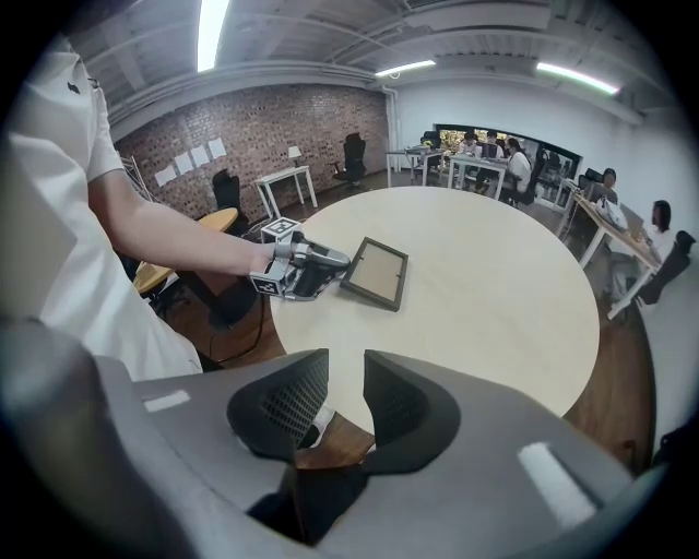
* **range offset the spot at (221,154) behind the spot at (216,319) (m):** 0.5
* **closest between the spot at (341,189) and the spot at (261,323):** spot at (261,323)
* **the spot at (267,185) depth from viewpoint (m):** 1.8
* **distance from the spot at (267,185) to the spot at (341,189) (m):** 1.4
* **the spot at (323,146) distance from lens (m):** 2.4
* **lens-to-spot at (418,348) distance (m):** 0.2
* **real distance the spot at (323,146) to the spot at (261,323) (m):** 2.9
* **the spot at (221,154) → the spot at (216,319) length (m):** 2.0
